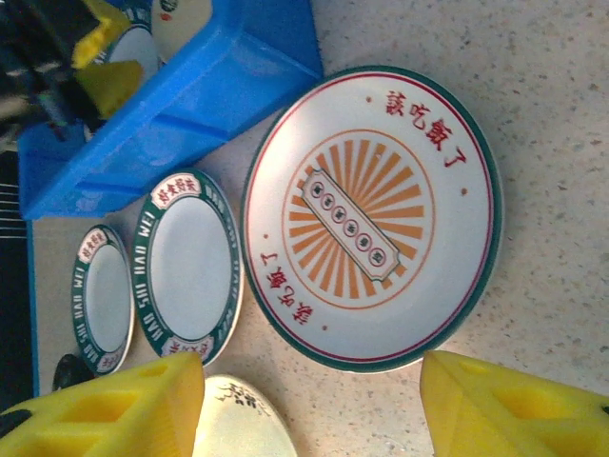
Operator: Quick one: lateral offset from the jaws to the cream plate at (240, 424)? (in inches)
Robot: left by 2.2 in
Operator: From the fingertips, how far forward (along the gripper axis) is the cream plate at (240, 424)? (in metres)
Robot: approx. 0.134 m
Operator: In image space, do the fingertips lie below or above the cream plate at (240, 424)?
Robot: above
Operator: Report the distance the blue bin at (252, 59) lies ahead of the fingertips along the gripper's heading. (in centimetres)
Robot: approx. 16.3 cm
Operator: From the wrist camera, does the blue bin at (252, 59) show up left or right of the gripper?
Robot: left
